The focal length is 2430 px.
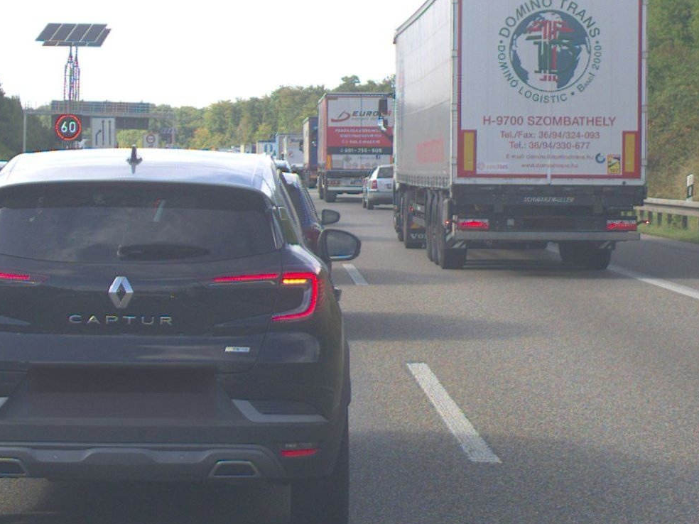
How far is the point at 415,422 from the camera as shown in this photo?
14.2 meters

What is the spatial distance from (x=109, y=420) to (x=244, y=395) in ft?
1.79

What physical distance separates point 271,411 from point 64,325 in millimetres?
832

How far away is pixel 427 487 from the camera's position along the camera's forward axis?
37.6 ft

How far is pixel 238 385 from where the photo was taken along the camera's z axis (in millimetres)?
9022

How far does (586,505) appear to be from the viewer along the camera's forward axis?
10981 mm

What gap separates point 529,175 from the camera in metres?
31.2

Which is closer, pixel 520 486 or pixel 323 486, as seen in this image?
pixel 323 486

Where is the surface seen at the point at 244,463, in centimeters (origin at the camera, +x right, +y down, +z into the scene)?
(-39, 74, 904)

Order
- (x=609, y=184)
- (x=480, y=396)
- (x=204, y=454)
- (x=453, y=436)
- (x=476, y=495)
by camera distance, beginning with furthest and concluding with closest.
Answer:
(x=609, y=184)
(x=480, y=396)
(x=453, y=436)
(x=476, y=495)
(x=204, y=454)

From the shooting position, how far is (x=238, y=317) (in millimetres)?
9049

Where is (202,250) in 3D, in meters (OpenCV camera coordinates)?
(-0.56, -0.04, 9.24)

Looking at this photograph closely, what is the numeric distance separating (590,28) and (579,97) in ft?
2.90

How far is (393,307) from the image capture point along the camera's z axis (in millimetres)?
25050

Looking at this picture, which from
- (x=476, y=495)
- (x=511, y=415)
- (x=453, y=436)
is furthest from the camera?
(x=511, y=415)

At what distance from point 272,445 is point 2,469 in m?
1.00

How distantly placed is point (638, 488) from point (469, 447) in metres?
1.74

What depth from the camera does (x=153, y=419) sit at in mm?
9027

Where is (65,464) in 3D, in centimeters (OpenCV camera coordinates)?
(-104, 74, 895)

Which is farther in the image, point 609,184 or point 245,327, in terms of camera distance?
point 609,184

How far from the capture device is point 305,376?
29.8 feet

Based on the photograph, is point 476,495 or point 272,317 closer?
point 272,317

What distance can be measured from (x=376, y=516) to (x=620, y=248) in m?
23.7
